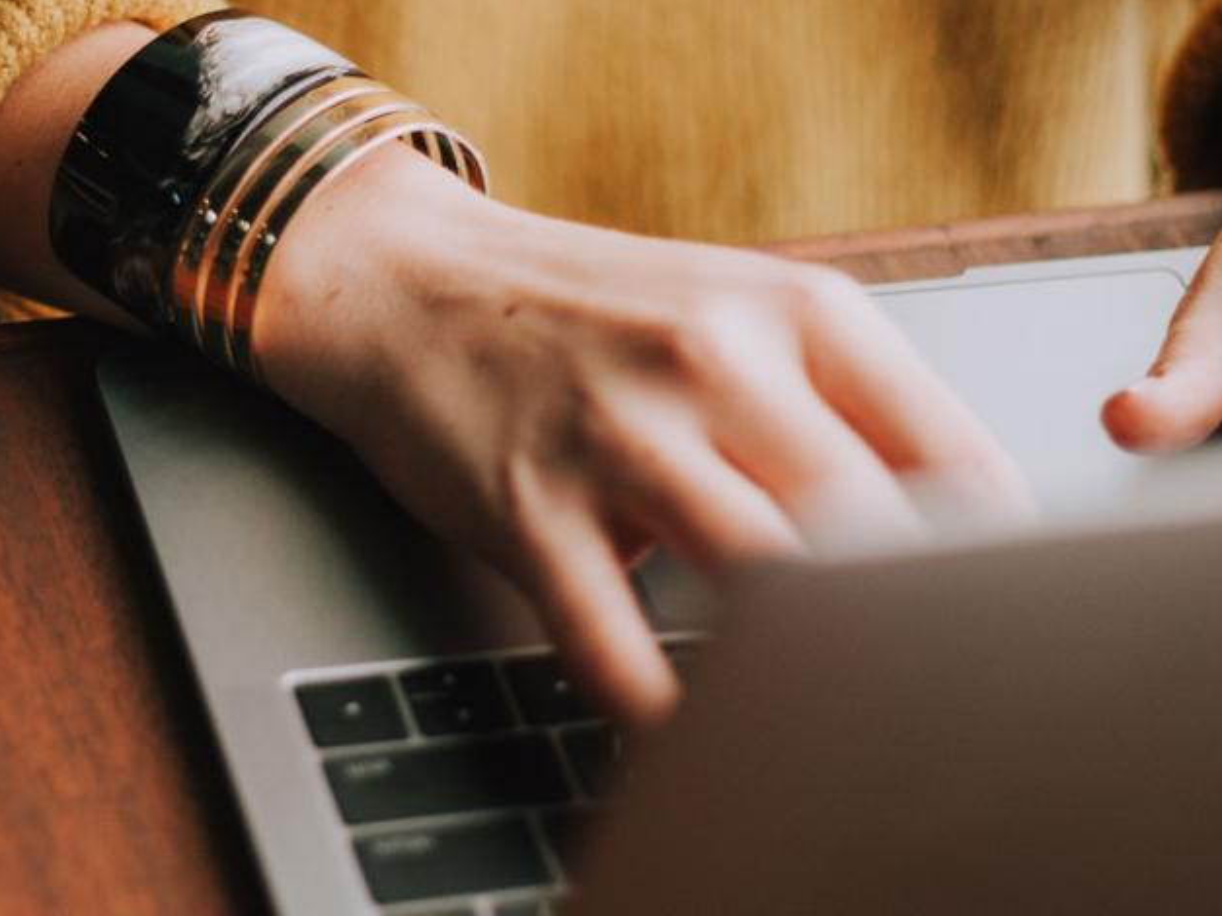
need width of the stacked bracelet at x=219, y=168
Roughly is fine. Something like 7 centimeters.
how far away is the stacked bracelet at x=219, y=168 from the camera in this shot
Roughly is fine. 47 centimeters, roughly.
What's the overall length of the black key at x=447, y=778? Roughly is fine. Approximately 4 centimeters.
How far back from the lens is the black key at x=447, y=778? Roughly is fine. The depth is 40 centimeters.
